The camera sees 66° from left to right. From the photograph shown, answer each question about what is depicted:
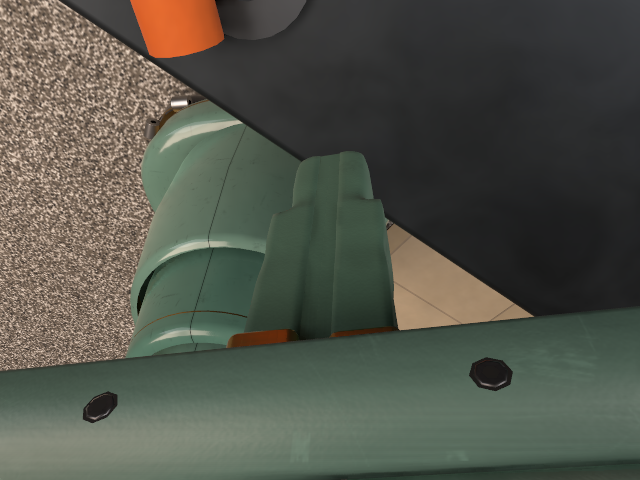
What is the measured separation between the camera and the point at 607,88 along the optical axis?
0.595ft

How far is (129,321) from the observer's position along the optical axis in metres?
1.494

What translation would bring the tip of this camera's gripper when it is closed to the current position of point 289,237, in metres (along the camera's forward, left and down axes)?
(-0.039, 0.012, 0.017)

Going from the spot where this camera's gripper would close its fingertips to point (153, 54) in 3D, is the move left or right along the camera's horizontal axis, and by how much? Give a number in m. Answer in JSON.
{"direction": "left", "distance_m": 0.060}

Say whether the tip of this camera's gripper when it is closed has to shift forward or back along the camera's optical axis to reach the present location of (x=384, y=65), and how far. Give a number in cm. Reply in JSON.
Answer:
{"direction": "forward", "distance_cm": 3.2}

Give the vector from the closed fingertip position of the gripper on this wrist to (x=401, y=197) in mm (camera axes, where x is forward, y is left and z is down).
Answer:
(65, -31, -1)

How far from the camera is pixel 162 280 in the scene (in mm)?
601

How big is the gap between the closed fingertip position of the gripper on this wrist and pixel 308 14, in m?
0.067

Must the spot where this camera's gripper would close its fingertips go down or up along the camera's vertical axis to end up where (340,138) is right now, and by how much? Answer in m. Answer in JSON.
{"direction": "up", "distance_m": 0.024}

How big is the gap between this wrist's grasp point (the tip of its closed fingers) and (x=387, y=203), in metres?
0.072

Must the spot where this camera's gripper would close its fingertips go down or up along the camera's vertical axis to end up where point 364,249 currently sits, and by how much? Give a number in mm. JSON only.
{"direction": "down", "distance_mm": 20}

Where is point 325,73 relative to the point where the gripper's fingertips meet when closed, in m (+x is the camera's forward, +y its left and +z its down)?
(0.035, 0.003, -0.045)

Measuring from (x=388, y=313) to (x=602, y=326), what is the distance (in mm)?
35

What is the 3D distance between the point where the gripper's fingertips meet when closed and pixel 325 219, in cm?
3.7

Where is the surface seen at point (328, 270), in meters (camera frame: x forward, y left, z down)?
(0.101, -0.002, 0.006)

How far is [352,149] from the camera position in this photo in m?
0.205

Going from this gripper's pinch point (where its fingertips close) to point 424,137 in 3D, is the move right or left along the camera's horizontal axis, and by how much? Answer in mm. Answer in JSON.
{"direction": "right", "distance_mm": 37}

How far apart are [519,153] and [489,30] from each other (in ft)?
0.169

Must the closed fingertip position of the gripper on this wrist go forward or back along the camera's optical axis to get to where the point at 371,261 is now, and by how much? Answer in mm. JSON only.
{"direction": "back", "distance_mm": 52}

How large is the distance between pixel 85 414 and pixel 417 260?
1213mm
